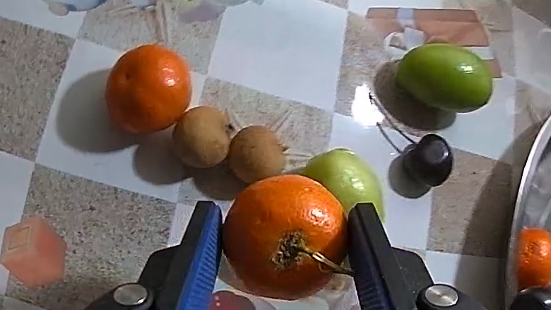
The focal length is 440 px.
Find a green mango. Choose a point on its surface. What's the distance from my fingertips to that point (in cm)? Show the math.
Where the fingertips would meet: pixel (278, 212), depth: about 13.1 cm
Green mango: pixel (446, 78), depth: about 21.5 cm
Ahead = object depth - fingertip depth = 21.5 - 13.1 = 8.4 cm
Right of the fingertips: about 8.7 cm
Down from the fingertips: about -4.6 cm
Distance = sqrt(ahead^2 + right^2 + down^2) = sqrt(8.4^2 + 8.7^2 + (-4.6)^2) = 12.9 cm
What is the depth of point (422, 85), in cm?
21.9
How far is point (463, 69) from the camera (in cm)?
21.5
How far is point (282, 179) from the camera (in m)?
0.119
